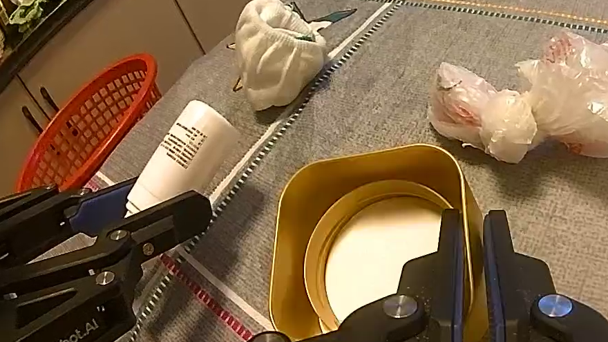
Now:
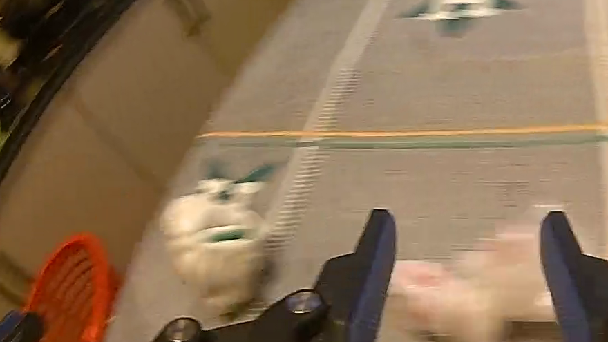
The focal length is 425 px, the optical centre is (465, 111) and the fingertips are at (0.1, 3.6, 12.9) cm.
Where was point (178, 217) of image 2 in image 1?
[256, 8]
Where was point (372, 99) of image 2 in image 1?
out of view
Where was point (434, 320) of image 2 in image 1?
[471, 121]
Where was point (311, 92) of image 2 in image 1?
out of view
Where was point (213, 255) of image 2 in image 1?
[278, 42]
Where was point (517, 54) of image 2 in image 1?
out of view
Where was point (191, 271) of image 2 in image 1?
[251, 54]
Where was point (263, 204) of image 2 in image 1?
[333, 36]
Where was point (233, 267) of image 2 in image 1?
[293, 61]
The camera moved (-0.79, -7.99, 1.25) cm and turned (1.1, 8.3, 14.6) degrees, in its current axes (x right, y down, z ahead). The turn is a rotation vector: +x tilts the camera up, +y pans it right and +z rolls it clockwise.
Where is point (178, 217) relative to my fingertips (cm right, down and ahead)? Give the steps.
Same point in image 1: (256, 8)
Lens distortion: too large to triangulate
Depth by eye ≈ 19.4 cm
Right of the camera ≈ -16.2 cm
Down from the camera ≈ 6.0 cm
Offset = (right, down, depth) − fingertips = (-16.2, 6.0, 19.4) − (0.1, 3.6, 12.9) = (-16.3, 2.4, 6.5) cm
Would the fingertips close on that exact spot? no
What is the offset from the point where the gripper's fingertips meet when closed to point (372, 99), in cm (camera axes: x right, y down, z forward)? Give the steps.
Same point in image 1: out of view, so can't triangulate
Depth by eye ≈ 31.1 cm
Right of the camera = (x − centre x) × depth ÷ focal length = (372 − 465) × 31.1 ÷ 425 = -6.8 cm
Down from the camera = (y − centre y) × depth ÷ focal length = (99 − 111) × 31.1 ÷ 425 = -0.9 cm
Offset = (right, down, depth) − fingertips = (-6.8, -0.9, 31.1) − (0.1, 3.6, 12.9) = (-6.9, -4.5, 18.2) cm
Would the fingertips close on that exact spot? no
